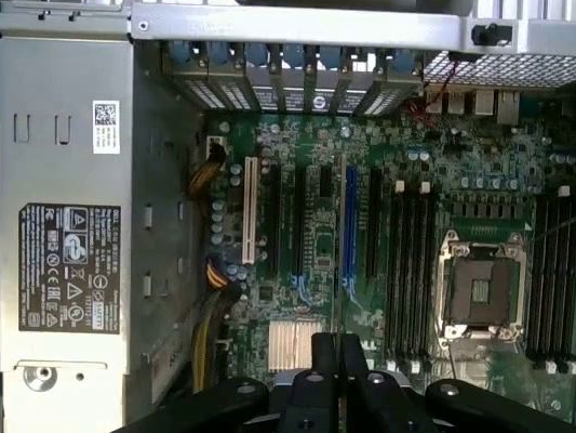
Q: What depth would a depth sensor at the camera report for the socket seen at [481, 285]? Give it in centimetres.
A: Relative to the camera, the socket seen at [481, 285] sits at a depth of 35.1 cm.
